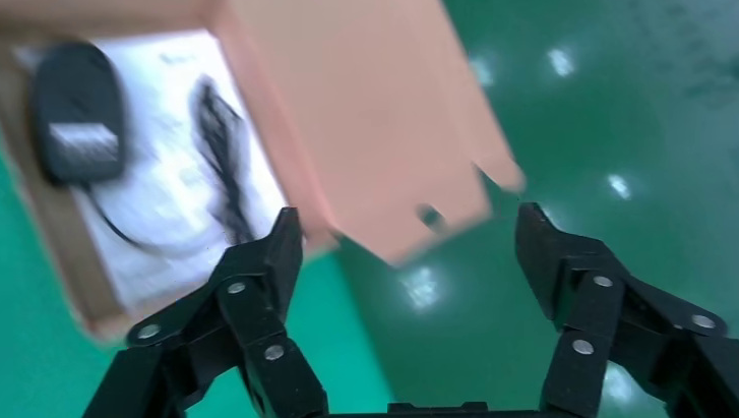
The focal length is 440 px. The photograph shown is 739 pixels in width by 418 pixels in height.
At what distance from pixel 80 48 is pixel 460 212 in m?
0.336

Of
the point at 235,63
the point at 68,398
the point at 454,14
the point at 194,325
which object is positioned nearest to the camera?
the point at 194,325

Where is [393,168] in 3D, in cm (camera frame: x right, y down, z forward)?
(2.2, -3.7, 40.0)

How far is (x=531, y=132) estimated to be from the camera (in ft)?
1.673

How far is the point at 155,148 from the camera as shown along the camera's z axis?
35.5 centimetres

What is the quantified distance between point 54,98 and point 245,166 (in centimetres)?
14.1

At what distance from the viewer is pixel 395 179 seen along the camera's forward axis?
39.8 cm

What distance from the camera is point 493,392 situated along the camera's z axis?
432 mm

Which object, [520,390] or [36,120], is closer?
[36,120]

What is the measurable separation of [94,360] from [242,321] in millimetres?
269

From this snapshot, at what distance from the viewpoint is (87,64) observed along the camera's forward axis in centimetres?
32.3

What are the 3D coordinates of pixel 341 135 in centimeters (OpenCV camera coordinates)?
(-2.4, -6.3, 38.2)

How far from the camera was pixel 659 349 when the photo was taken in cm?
9.9

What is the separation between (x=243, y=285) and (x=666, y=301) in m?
0.102

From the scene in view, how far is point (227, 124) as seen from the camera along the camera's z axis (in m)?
0.390

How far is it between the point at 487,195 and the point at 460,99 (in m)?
0.106

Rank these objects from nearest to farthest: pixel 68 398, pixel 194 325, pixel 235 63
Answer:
pixel 194 325 → pixel 68 398 → pixel 235 63

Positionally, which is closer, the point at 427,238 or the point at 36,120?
the point at 36,120

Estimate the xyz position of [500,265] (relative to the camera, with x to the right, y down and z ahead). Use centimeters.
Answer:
(13.5, 5.8, 45.3)

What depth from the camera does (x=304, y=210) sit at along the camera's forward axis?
38.2 cm

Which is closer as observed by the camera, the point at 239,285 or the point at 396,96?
the point at 239,285

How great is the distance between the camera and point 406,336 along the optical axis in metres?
0.417

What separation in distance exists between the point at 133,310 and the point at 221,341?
252 millimetres
